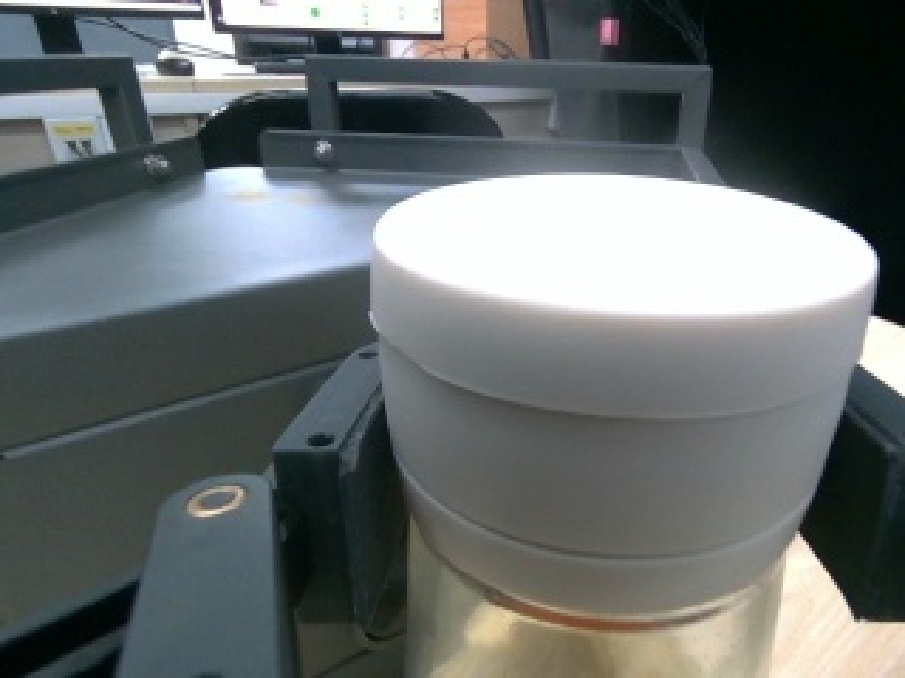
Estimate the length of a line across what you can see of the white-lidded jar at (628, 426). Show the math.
Physical size: about 5.3 cm
Edges: (391, 426), (835, 426)
Apparent size = 835 - 391 = 444 px
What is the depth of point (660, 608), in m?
0.071
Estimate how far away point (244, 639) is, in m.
0.052
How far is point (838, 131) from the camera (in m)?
1.240
